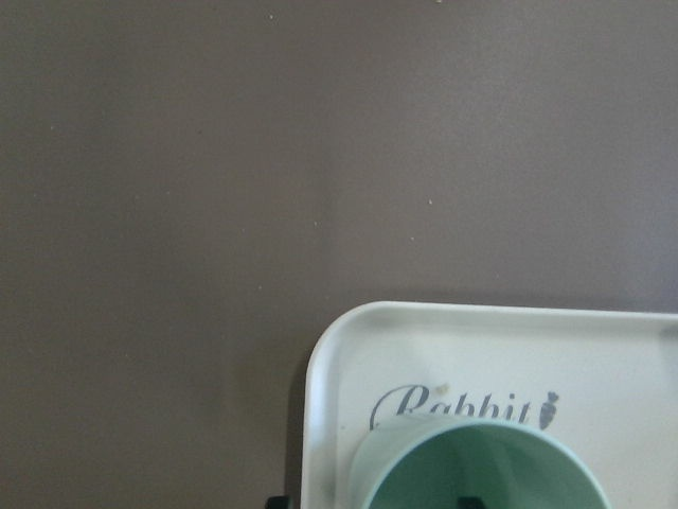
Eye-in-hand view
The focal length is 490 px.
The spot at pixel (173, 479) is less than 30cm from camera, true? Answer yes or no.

yes

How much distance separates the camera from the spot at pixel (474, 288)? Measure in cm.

The z-distance from the camera to the spot at pixel (474, 288) is 23.5cm.

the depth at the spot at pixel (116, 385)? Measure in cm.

The depth of the spot at pixel (116, 385) is 21.1cm.

